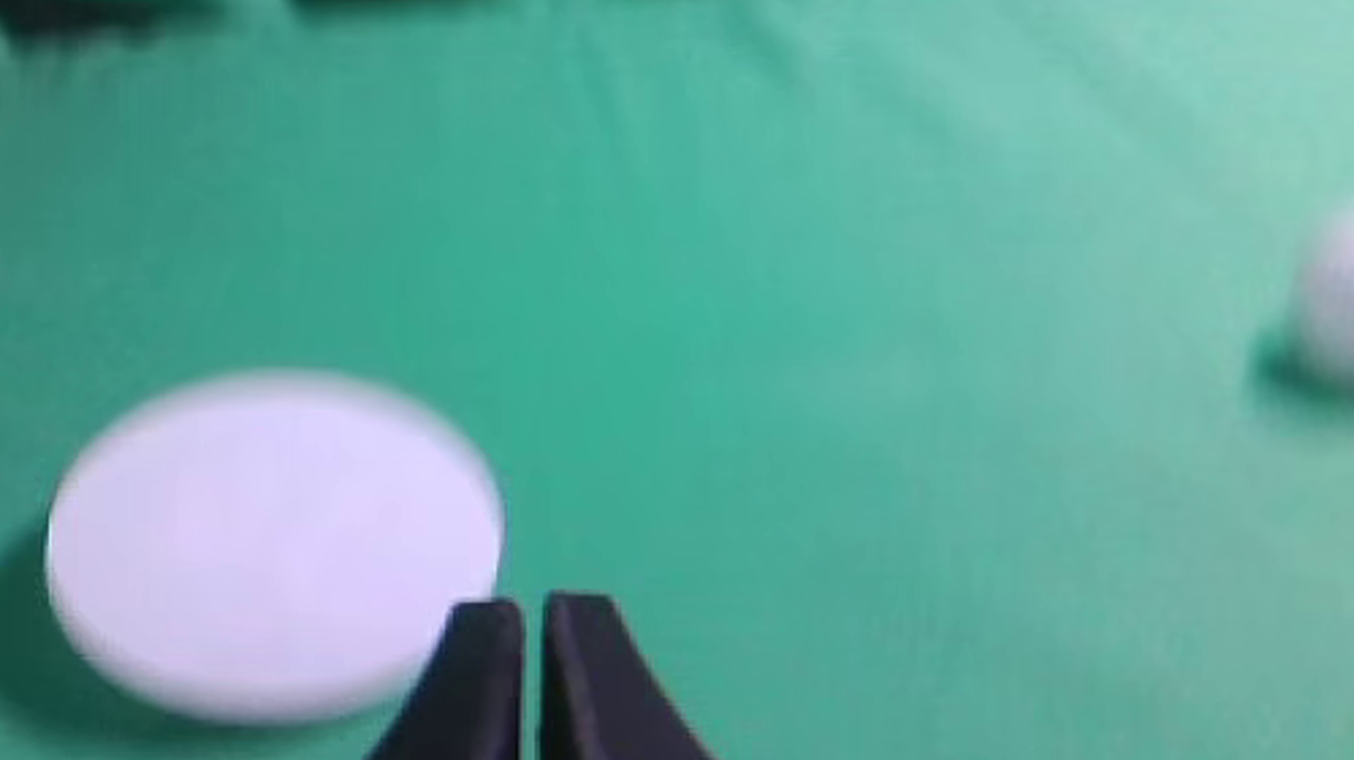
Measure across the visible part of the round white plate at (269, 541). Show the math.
Actual size ≈ 11.7 cm
Opposite edges: (47, 546), (500, 546)
Size in the image = 500 - 47 = 453 px
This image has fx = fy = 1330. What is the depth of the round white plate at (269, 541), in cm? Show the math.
Depth = focal length × actual size / size in the image = 1330 × 11.7 / 453 = 34.4 cm
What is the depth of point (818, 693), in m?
0.312
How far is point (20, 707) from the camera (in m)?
0.316
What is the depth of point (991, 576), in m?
0.341
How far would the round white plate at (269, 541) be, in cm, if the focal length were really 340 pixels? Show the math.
Depth = focal length × actual size / size in the image = 340 × 11.7 / 453 = 8.8 cm
